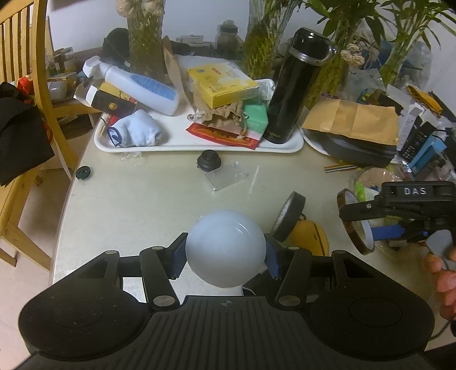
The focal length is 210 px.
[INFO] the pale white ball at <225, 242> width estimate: 5.1 cm
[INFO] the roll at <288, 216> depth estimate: 25.5 cm
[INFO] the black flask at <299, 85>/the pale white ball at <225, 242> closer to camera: the pale white ball
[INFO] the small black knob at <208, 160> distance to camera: 35.1 cm
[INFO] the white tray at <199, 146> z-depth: 36.9 cm
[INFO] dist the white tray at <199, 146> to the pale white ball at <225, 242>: 27.2 cm
